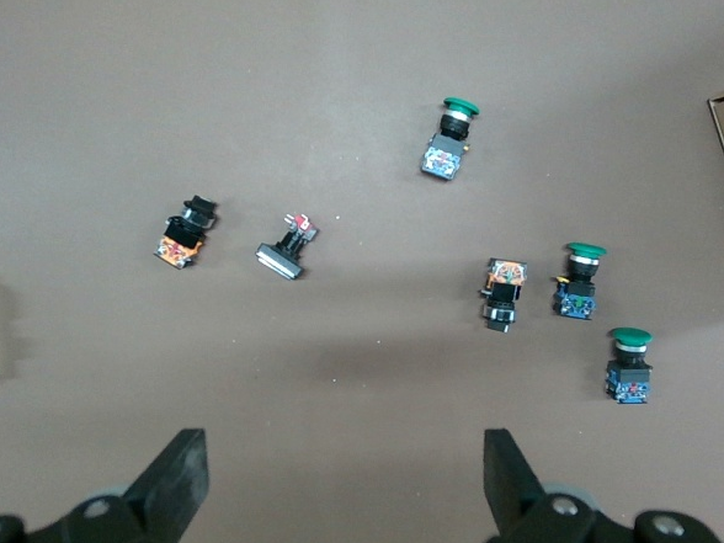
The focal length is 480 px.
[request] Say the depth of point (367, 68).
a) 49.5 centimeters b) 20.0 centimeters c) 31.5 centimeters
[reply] a) 49.5 centimeters
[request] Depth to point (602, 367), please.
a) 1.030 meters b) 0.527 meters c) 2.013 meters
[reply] b) 0.527 meters
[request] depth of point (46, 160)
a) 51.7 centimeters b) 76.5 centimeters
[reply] a) 51.7 centimeters
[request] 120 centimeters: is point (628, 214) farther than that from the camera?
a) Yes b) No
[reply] b) No
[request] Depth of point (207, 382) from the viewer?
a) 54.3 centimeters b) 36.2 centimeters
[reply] a) 54.3 centimeters
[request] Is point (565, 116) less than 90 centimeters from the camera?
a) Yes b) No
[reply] a) Yes
